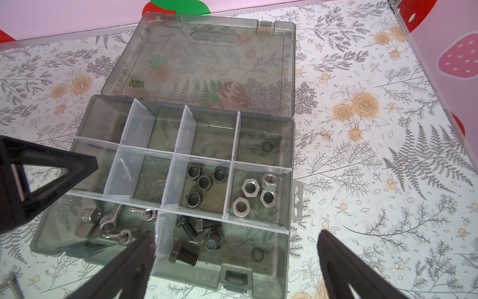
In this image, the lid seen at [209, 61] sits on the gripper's left.
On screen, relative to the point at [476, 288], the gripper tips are higher.
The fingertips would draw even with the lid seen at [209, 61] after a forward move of 11.3 inches.
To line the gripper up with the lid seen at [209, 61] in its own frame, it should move 2.1 inches left and 3.2 inches up.
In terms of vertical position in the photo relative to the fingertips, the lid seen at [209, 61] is further up.
